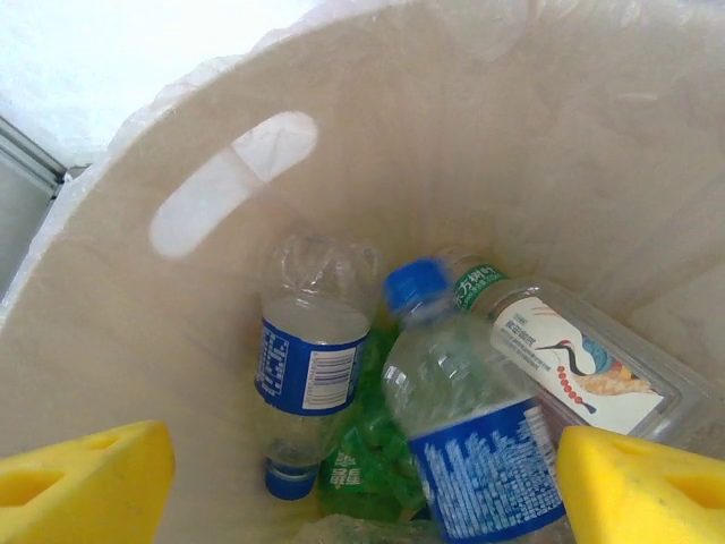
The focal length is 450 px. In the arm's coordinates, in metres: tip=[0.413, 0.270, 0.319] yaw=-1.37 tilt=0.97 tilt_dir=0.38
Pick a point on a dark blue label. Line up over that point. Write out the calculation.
Dark blue label: at (309, 363)
Going straight down, the gripper lands at: (427, 486)
Offset right in the picture ~ -0.055 m
Offset up in the picture ~ 0.056 m
Picture right, in the arm's axes = (cos(yaw), sin(yaw)) = (cos(-1.37), sin(-1.37)) = (0.199, -0.980)
Picture up, in the arm's axes = (-sin(yaw), cos(yaw)) = (0.980, 0.199)
Move = offset right * picture right + offset up * picture up = -0.055 * (0.199, -0.980) + 0.056 * (0.980, 0.199) = (0.044, 0.065) m
Goal = tip + move = (0.413, 0.270) + (0.044, 0.065) = (0.457, 0.335) m
Length of the move = sqrt(0.044**2 + 0.065**2) = 0.078 m
Already lined up (within 0.02 m)? 0.078 >= 0.02, so no
